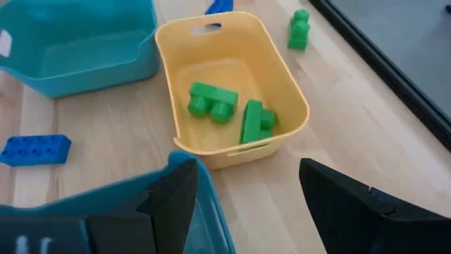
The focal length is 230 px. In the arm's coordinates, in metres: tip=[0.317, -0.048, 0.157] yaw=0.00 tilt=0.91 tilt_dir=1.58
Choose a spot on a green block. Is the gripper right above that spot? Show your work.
Green block: pixel (213, 99)
Spot straight below the gripper: (237, 222)
Error right in the image ≈ -0.028 m
Error up in the image ≈ 0.140 m
Image right, in the arm's axes = (cos(yaw), sin(yaw)) = (cos(0.00), sin(0.00)) = (1.000, 0.000)
Image up, in the arm's axes = (-sin(yaw), cos(yaw)) = (0.000, 1.000)
Move = error right * image right + error up * image up = -0.028 * (1.000, 0.000) + 0.140 * (0.000, 1.000) = (-0.028, 0.140) m
Target = tip + move = (0.317, -0.048) + (-0.028, 0.140) = (0.289, 0.092) m
Length of the move = sqrt((-0.028)^2 + 0.140^2) = 0.143 m
Lined up (within 0.02 m)? 0.143 >= 0.02, so no
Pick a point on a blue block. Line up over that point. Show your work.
Blue block: pixel (30, 150)
Spot straight below the gripper: (237, 222)
Error right in the image ≈ -0.239 m
Error up in the image ≈ 0.070 m
Image right, in the arm's axes = (cos(yaw), sin(yaw)) = (cos(0.00), sin(0.00)) = (1.000, 0.000)
Image up, in the arm's axes = (-sin(yaw), cos(yaw)) = (0.000, 1.000)
Move = error right * image right + error up * image up = -0.239 * (1.000, 0.000) + 0.070 * (0.000, 1.000) = (-0.239, 0.070) m
Target = tip + move = (0.317, -0.048) + (-0.239, 0.070) = (0.078, 0.022) m
Length of the move = sqrt((-0.239)^2 + 0.070^2) = 0.249 m
Lined up already (within 0.02 m)? 0.249 >= 0.02, so no
